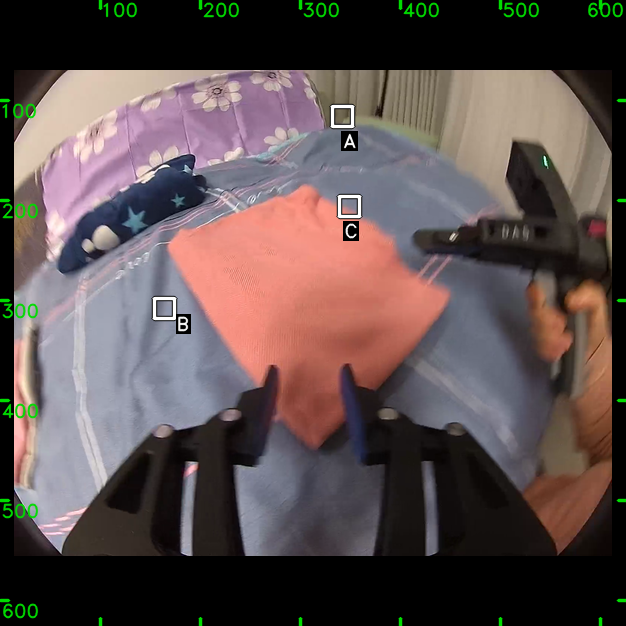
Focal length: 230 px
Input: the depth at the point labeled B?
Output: approx. 21.3 centimeters
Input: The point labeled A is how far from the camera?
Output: approx. 105.1 centimeters
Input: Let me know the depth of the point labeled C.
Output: approx. 31.7 centimeters
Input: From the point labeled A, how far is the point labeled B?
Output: approx. 154.4 centimeters
